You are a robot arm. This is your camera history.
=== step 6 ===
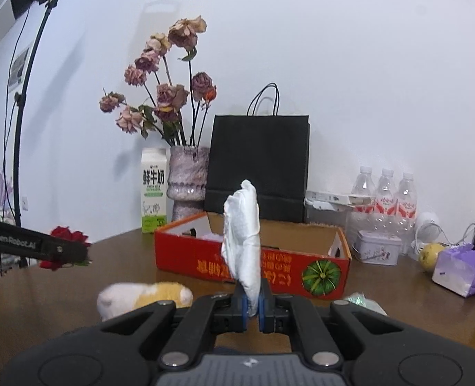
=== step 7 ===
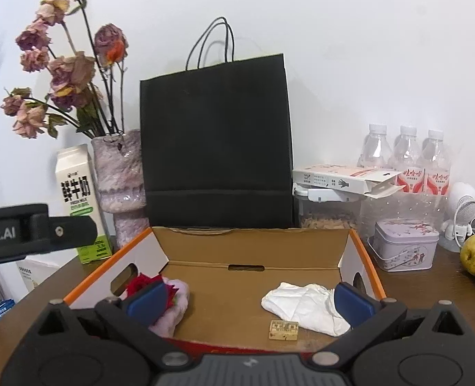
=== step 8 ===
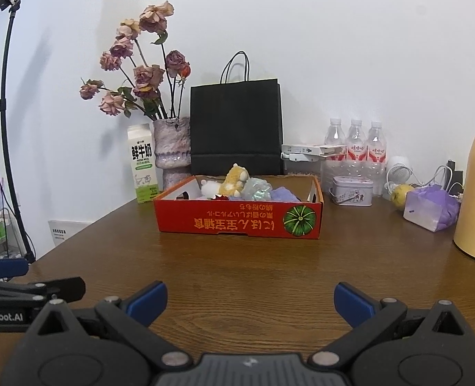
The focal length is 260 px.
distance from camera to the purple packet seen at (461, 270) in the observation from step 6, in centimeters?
32.7

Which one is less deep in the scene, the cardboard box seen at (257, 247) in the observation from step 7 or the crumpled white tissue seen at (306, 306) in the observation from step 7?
crumpled white tissue

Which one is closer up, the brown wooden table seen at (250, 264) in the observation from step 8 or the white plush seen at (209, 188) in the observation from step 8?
brown wooden table

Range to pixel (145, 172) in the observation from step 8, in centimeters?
71.8

